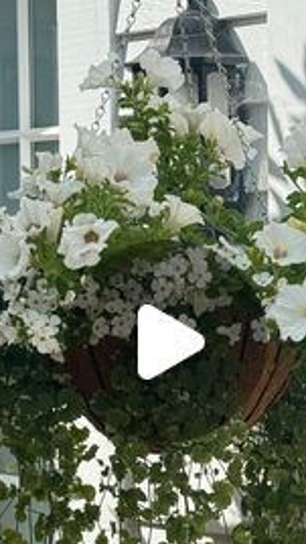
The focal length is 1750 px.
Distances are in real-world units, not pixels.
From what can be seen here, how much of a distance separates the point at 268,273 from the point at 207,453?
0.99ft

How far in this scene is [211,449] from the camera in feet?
7.62

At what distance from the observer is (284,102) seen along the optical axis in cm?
266

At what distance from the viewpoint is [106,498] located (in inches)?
121

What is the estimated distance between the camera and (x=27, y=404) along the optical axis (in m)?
2.45

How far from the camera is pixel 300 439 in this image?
94.6 inches

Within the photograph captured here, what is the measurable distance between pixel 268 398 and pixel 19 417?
38cm

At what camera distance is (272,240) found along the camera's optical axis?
2147mm

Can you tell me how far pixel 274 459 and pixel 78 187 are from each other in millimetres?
484

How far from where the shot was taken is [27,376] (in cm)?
244

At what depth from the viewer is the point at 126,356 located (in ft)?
7.55

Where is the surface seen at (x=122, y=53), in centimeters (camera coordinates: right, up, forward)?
(-5, 39, 313)

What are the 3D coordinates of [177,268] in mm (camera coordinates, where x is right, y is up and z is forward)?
(31, 4, 2222)

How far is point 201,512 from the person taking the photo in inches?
95.6

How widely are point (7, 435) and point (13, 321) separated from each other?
10.8 inches

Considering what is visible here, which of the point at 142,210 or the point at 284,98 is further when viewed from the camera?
the point at 284,98

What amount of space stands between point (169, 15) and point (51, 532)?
973 millimetres

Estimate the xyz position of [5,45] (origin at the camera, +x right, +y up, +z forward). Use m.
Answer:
(-0.31, 0.47, 3.64)

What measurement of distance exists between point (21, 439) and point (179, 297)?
0.37 metres
